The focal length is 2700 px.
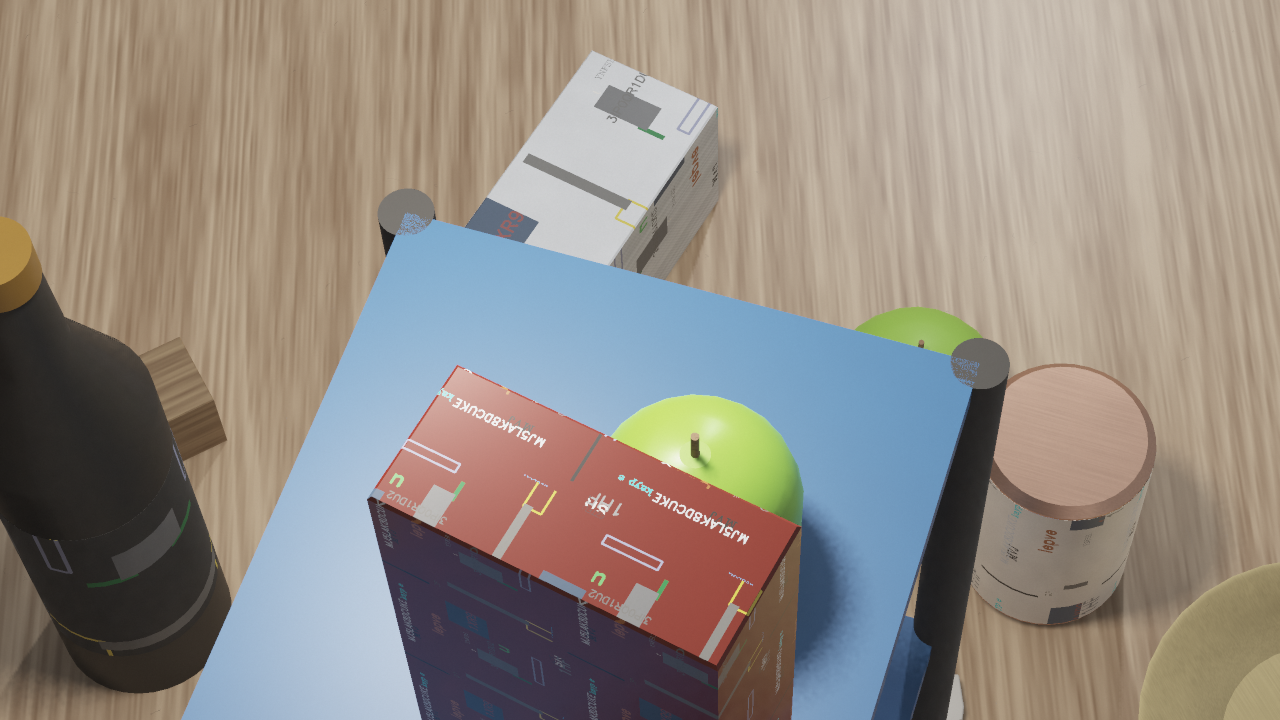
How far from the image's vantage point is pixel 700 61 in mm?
1357

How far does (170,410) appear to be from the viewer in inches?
47.96

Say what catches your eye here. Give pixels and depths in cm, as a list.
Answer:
- can (1062, 493): 110.4 cm

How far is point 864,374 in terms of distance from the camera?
0.817m

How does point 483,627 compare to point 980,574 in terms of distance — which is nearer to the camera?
point 483,627

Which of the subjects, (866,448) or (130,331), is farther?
(130,331)

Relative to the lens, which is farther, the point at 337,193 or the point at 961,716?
the point at 337,193

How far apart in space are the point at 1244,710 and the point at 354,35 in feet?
1.818

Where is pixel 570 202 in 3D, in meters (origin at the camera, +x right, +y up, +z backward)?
(-0.031, 0.071, -1.221)

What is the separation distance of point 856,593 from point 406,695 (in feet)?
0.435

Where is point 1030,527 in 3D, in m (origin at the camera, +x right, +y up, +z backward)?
(0.162, -0.069, -1.117)

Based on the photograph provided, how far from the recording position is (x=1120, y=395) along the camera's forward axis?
1127 millimetres

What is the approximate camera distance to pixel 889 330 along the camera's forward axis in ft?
3.910

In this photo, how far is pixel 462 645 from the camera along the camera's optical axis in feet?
2.077

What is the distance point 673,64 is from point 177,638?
1.301 feet

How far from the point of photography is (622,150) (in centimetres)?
123.5

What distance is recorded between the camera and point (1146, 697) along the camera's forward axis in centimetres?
116.1

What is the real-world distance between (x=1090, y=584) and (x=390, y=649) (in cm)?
47.0
